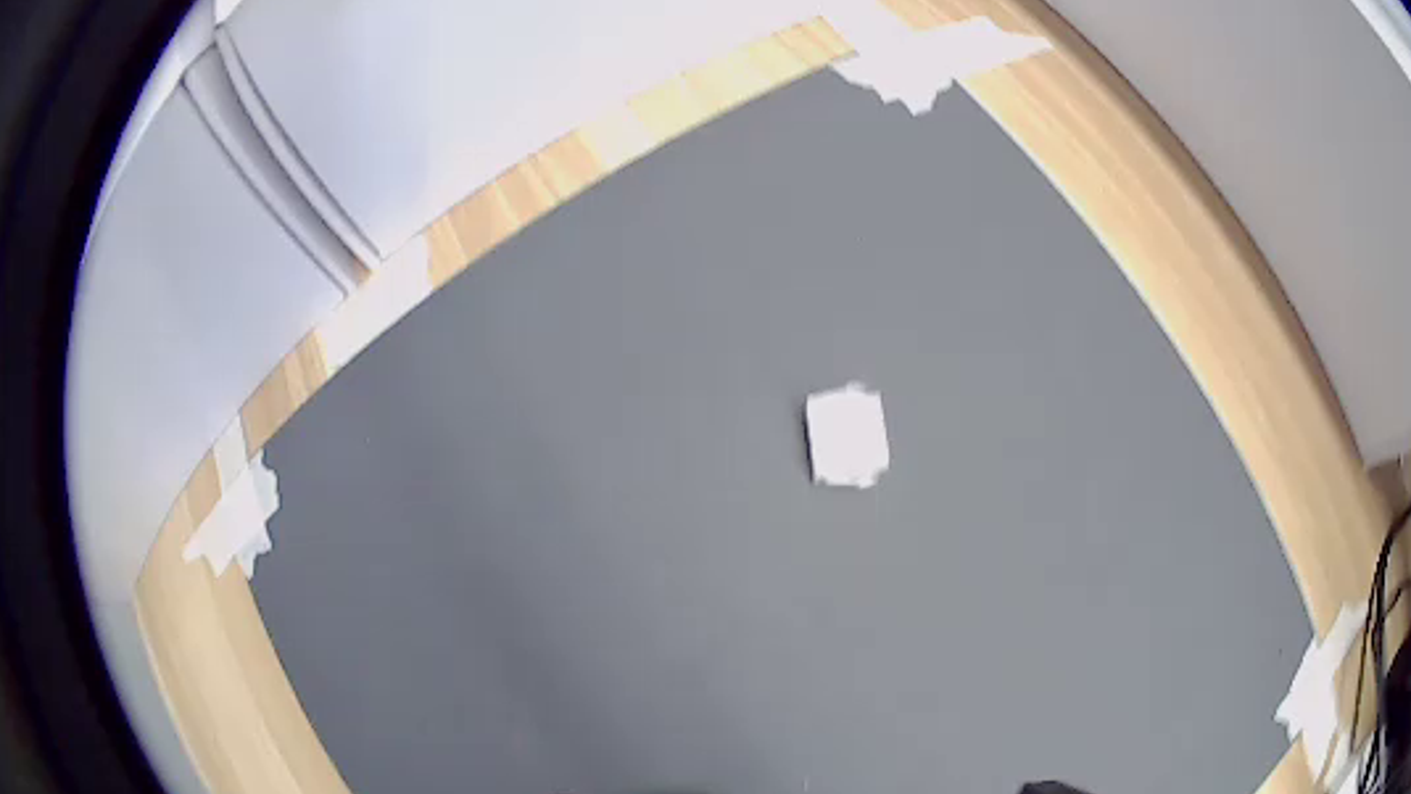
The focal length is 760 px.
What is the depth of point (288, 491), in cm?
22.9
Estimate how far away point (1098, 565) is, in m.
0.247
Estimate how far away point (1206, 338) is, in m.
0.277
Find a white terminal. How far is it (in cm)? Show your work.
Location: (847, 415)
Opposite edges: (842, 389), (852, 487)
Size in the image = √((852 − 842)² + (487 − 389)²) = 99 px
Actual size ≈ 3.2 cm
Distance = focal length × actual size ÷ size in the image = 760 × 3.2 ÷ 99 = 24.6 cm
